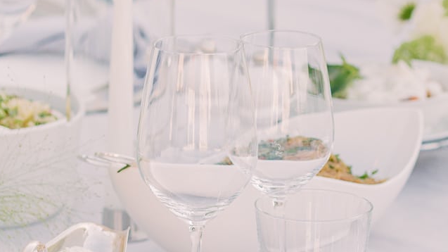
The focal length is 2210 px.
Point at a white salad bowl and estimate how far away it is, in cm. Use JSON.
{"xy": [236, 224], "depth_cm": 169.8}
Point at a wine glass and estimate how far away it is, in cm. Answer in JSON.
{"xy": [197, 160], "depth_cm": 152.1}
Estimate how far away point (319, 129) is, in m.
1.59
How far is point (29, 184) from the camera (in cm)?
174.9
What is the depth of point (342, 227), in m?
1.56
